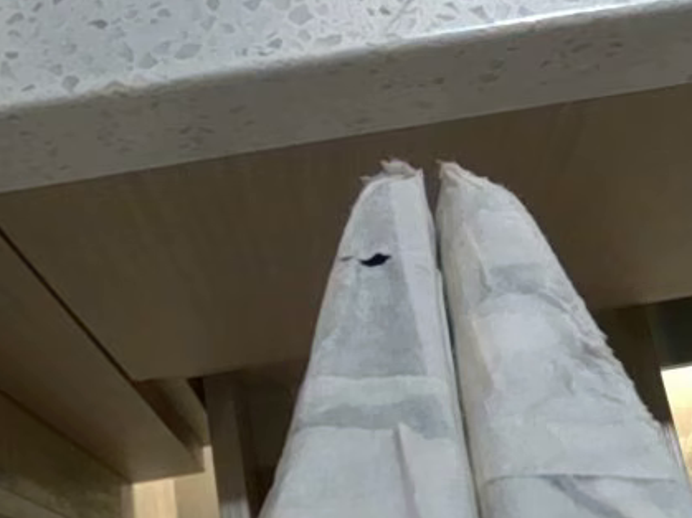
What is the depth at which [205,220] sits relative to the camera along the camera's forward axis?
359 millimetres

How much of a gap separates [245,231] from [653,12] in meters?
0.184

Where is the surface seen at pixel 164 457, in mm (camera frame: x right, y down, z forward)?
(-133, 143, 750)

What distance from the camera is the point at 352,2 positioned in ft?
0.743

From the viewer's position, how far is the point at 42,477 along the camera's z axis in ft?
1.854

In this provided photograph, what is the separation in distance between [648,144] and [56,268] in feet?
0.697

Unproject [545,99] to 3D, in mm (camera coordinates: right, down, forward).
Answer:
(47, -38, 255)

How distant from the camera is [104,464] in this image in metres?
0.724

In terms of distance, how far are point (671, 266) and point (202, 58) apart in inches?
13.93

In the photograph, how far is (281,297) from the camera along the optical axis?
45.8cm

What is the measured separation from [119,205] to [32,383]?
209mm

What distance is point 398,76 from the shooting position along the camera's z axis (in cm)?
23.4

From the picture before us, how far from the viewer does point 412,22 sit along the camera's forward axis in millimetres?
225

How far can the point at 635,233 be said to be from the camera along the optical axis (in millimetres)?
458

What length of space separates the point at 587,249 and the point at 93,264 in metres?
0.215

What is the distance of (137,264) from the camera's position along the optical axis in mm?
389

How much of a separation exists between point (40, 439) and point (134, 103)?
1.299 ft

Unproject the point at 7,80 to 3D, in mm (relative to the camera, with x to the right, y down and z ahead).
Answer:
(-72, -37, 220)
